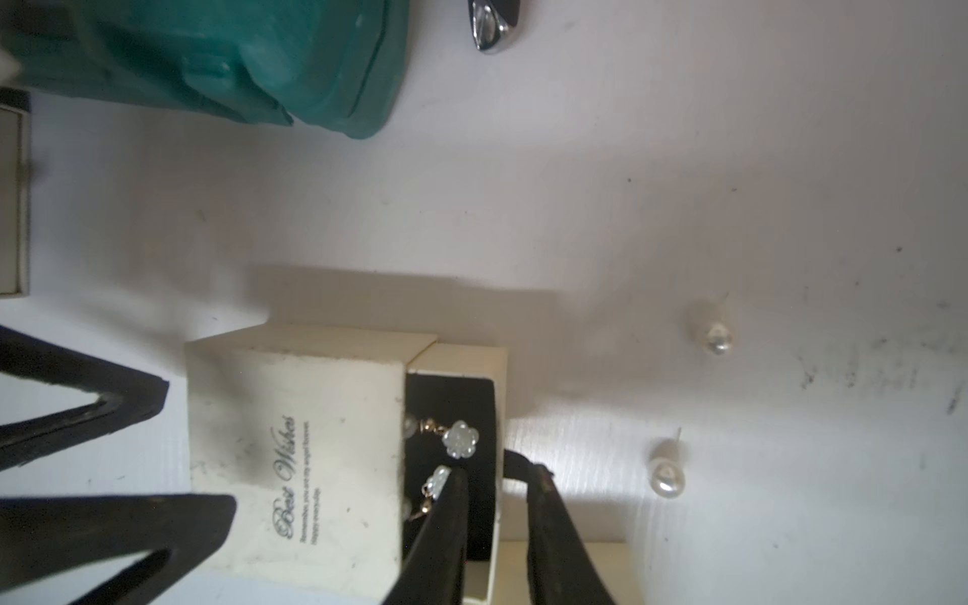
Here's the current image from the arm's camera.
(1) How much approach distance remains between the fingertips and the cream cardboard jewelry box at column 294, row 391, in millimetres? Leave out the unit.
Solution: 23
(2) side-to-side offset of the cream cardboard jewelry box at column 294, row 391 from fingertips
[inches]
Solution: 2.5 to the left
